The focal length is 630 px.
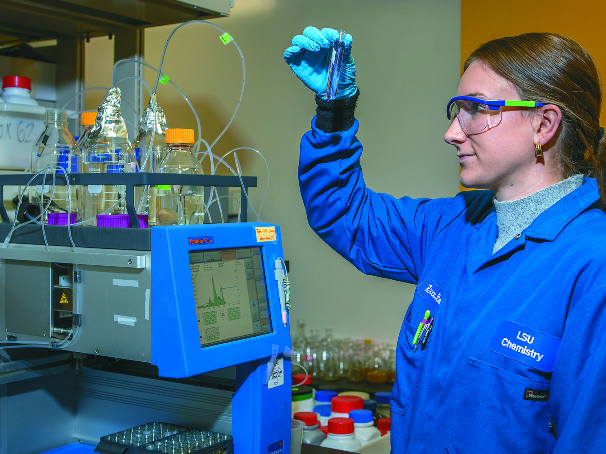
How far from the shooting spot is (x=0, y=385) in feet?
4.83

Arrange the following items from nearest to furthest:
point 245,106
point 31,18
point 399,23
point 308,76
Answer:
1. point 308,76
2. point 31,18
3. point 399,23
4. point 245,106

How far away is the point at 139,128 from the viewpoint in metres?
1.81

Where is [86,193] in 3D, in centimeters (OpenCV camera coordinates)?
(-52, -8, 153)

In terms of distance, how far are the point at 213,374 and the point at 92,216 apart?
1.52 ft

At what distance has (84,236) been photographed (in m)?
1.33

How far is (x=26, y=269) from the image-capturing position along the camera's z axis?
1426 millimetres

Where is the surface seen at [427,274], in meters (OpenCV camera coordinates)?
(0.25, 0.10, 1.27)

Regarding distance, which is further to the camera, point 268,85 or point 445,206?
point 268,85

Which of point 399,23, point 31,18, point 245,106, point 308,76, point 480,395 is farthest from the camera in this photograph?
point 245,106

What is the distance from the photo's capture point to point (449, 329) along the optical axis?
3.65 feet

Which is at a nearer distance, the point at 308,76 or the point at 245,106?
the point at 308,76

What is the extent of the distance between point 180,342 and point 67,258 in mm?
340

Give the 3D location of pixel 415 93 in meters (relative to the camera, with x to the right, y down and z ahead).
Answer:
(0.57, -0.67, 3.14)

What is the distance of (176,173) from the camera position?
1310 millimetres

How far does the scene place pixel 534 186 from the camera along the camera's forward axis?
3.81 ft

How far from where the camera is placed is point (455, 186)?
2.98 m

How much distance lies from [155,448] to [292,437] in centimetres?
37

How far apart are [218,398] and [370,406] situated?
1.17 m

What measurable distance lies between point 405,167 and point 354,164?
1903mm

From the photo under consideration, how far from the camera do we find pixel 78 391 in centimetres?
162

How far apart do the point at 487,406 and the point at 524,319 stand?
157 mm

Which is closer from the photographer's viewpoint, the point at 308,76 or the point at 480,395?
the point at 480,395
